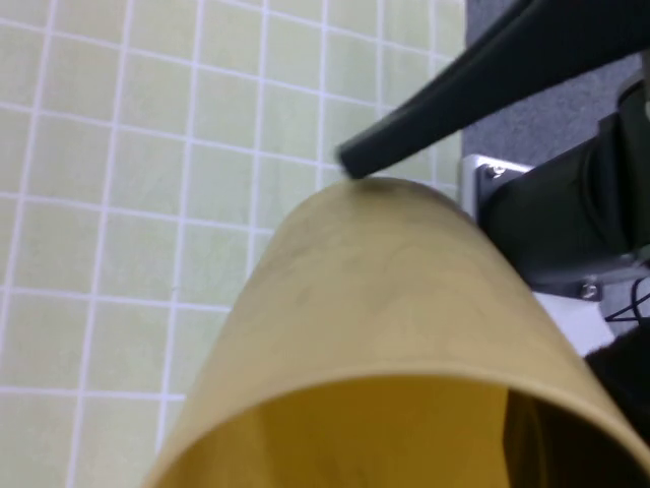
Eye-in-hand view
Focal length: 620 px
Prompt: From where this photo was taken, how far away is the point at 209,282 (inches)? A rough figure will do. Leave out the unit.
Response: 14

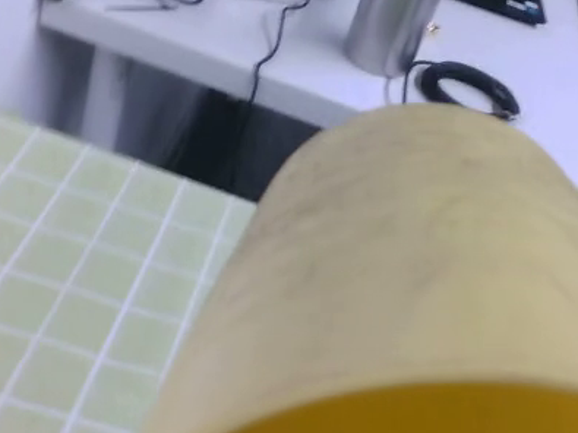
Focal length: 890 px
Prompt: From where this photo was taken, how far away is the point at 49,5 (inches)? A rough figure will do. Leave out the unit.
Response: 34

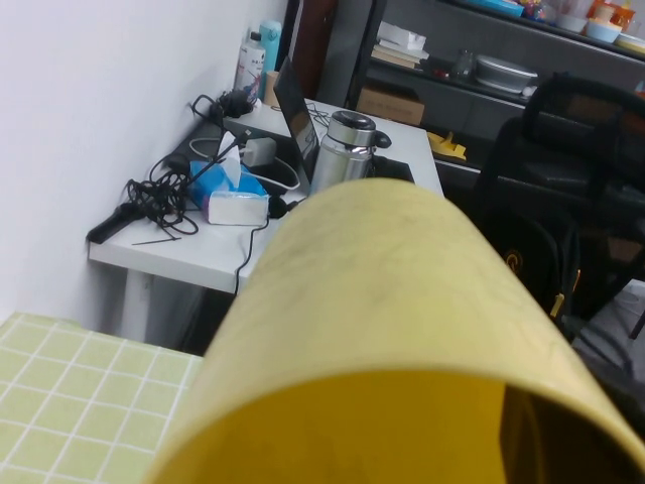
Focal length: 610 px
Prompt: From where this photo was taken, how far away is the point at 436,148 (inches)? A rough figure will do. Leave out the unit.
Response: 85

